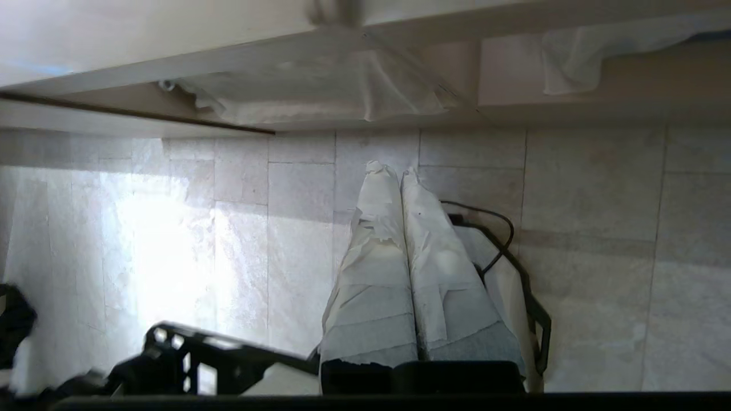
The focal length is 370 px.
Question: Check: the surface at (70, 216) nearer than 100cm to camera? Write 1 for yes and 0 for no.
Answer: 0

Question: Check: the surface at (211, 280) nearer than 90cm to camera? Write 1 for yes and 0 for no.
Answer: 0

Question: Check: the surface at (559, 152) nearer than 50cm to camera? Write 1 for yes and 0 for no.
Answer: 0

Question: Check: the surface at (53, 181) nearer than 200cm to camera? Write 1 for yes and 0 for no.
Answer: 0

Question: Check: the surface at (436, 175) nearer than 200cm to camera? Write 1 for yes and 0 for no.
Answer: 1

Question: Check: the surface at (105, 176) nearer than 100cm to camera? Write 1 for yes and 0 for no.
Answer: 0

